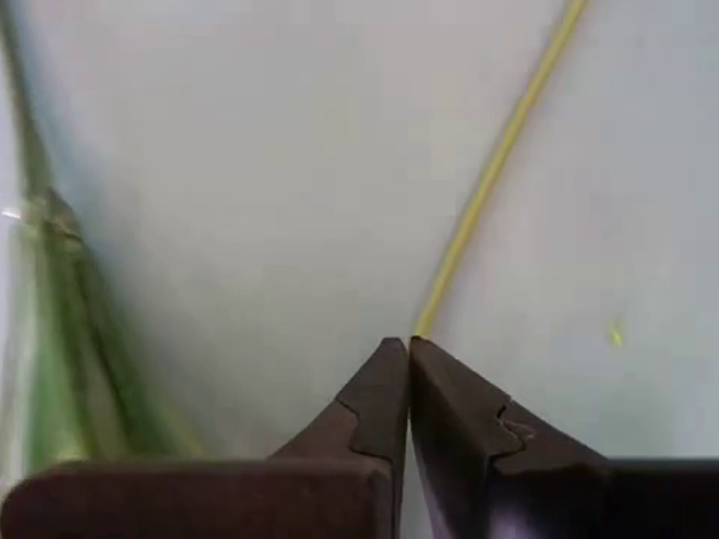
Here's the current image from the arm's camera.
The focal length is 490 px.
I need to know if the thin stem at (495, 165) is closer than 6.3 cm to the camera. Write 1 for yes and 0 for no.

0

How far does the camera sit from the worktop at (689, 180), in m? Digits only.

0.143

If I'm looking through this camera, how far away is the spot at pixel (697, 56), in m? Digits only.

0.146

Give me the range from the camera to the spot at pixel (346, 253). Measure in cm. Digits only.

14.8

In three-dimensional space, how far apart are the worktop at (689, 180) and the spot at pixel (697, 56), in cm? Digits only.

3.9

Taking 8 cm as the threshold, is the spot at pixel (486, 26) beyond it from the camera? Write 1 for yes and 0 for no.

1

